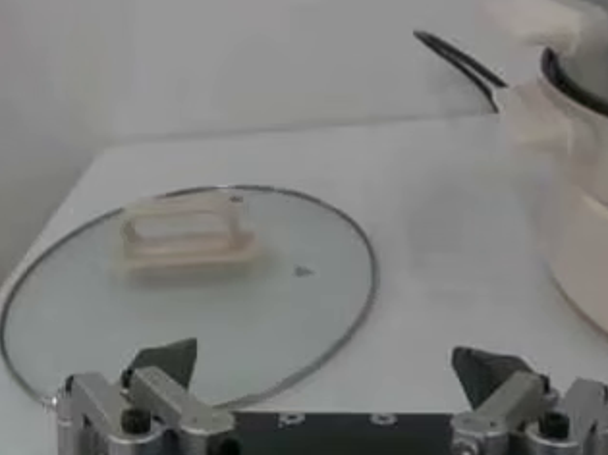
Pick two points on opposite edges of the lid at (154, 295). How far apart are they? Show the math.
True span ≈ 28.2 cm
Endpoints: (8, 295), (373, 295)
Span in pixels = 373 - 8 = 365 px
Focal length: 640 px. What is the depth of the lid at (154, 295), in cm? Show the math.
Depth = focal length * true span / span in pixels = 640 * 28.2 / 365 = 49.4 cm
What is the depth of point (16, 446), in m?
0.367
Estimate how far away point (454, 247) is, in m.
0.490
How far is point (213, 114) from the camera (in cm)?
70.7
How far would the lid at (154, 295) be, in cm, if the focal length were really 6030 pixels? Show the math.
Depth = focal length * true span / span in pixels = 6030 * 28.2 / 365 = 465.9 cm
